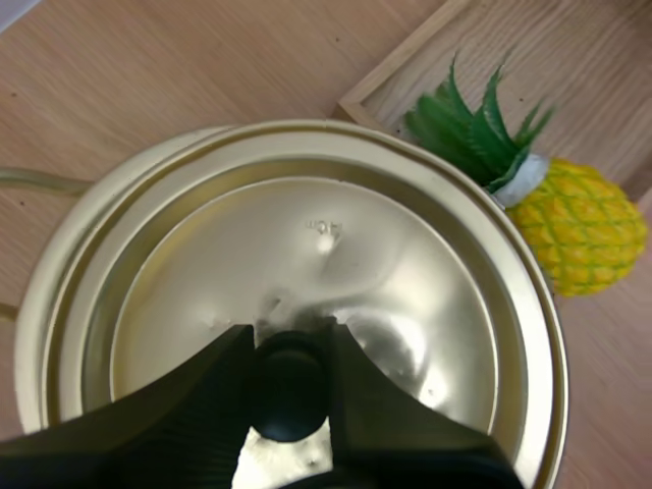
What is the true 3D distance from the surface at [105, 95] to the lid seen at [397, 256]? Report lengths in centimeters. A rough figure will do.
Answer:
18 cm
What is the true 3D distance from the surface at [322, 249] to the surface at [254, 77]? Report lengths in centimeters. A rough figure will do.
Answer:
13 cm
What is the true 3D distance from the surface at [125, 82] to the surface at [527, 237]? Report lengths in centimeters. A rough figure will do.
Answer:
22 cm
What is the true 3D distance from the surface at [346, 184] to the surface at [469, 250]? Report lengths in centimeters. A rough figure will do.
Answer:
5 cm
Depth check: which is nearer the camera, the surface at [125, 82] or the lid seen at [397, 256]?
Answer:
The lid seen at [397, 256]
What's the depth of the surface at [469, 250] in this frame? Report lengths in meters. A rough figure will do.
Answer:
0.14 m
